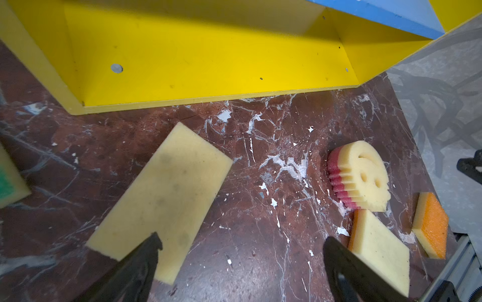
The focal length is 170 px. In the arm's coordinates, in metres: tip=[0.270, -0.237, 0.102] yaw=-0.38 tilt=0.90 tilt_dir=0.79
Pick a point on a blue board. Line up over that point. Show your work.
Blue board: pixel (410, 16)
Spot straight below the gripper: (197, 233)
Offset right in the picture ≈ 0.198 m
Offset up in the picture ≈ 0.222 m
Picture right, in the arm's axes = (cos(yaw), sin(yaw)) = (cos(-0.38), sin(-0.38)) = (0.929, -0.371)
Picture up, in the arm's axes = (-sin(yaw), cos(yaw)) = (0.371, 0.929)
Move = offset right · picture right + offset up · picture up = 0.198 · (0.929, -0.371) + 0.222 · (0.371, 0.929) = (0.266, 0.133) m
New position = tip + move = (0.270, -0.237) + (0.266, 0.133) = (0.536, -0.104) m
Distance to move = √(0.266² + 0.133²) = 0.297 m
Lined up before the move (within 0.02 m)? 0.297 ≥ 0.02, so no
